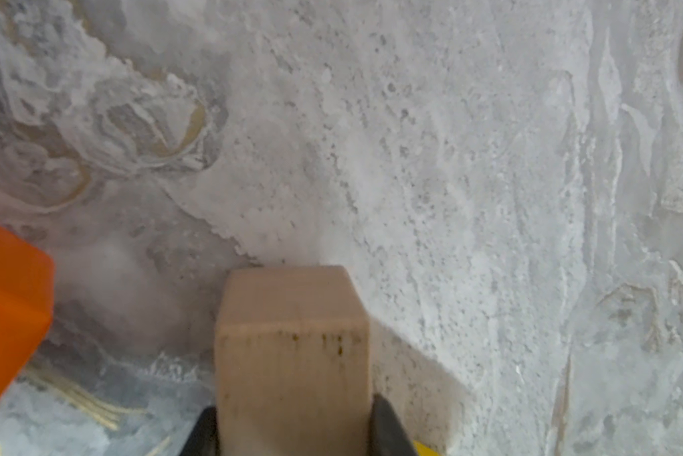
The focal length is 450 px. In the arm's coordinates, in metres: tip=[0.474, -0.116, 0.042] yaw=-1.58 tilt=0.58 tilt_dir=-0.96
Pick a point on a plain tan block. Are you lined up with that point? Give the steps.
Plain tan block: pixel (294, 371)
Going straight down, the gripper lands at: (294, 419)
Error right in the image ≈ -0.006 m
Error up in the image ≈ 0.018 m
Image right, in the arm's axes = (cos(yaw), sin(yaw)) = (cos(-1.58), sin(-1.58)) = (-0.009, -1.000)
Image up, in the arm's axes = (-sin(yaw), cos(yaw)) = (1.000, -0.009)
Move = error right × image right + error up × image up = -0.006 × (-0.009, -1.000) + 0.018 × (1.000, -0.009) = (0.018, 0.006) m
New position = tip + move = (0.474, -0.116) + (0.018, 0.006) = (0.492, -0.110) m
Distance to move = √(0.018² + 0.006²) = 0.019 m
Lined up (within 0.02 m)? 0.019 < 0.02, so yes
